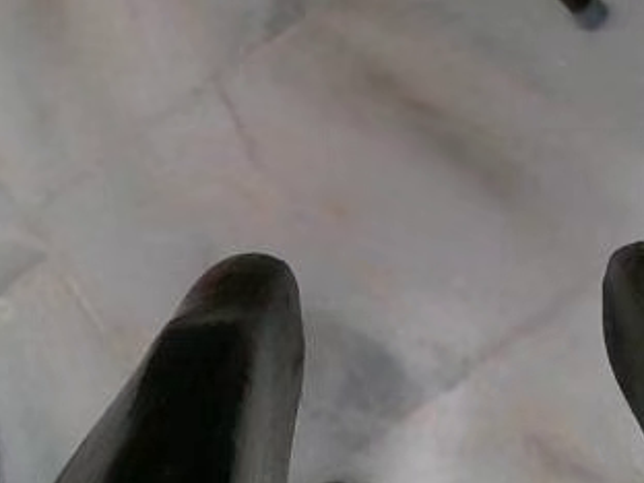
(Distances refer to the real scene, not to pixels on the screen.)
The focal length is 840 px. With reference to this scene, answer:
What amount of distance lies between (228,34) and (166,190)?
0.144 meters

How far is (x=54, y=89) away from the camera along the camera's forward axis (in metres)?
0.714

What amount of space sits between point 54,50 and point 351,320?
0.341 meters

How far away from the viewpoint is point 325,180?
693mm

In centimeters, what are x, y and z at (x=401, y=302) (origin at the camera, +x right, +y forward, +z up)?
(6.5, 67.8, -4.9)

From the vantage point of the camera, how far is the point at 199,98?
707mm

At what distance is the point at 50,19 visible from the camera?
2.374ft

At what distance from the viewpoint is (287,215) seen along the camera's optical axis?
2.263 ft

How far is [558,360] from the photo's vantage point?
0.665 meters

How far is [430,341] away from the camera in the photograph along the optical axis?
0.673 m

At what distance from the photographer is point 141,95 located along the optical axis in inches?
27.93

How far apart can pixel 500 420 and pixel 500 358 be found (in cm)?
4.9

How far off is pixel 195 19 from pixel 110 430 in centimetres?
68.7

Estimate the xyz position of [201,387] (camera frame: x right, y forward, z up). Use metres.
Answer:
(-0.010, 0.069, -0.012)

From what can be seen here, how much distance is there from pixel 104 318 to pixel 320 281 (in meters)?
0.176

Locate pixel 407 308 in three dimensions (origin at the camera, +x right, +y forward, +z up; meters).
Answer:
(0.070, 0.677, -0.054)

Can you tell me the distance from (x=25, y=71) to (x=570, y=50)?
18.23 inches

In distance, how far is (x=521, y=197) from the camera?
68.4 cm
